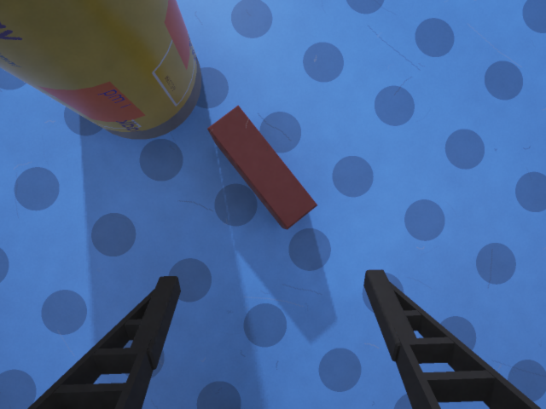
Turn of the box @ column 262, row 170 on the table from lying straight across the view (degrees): 52°
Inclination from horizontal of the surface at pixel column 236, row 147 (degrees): 0°
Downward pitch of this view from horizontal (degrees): 86°
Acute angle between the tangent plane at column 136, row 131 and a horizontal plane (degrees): 90°
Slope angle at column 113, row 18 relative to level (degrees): 90°
